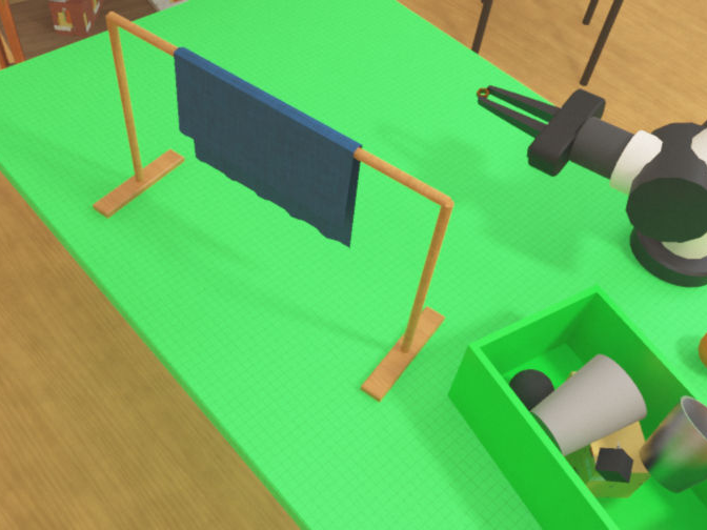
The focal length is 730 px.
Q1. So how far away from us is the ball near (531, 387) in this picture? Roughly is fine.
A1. Around 879 millimetres.

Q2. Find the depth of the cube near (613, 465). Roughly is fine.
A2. Around 770 millimetres.

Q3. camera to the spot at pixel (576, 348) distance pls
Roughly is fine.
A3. Around 976 millimetres.

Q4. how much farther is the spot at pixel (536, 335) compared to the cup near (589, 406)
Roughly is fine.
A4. Around 125 millimetres.

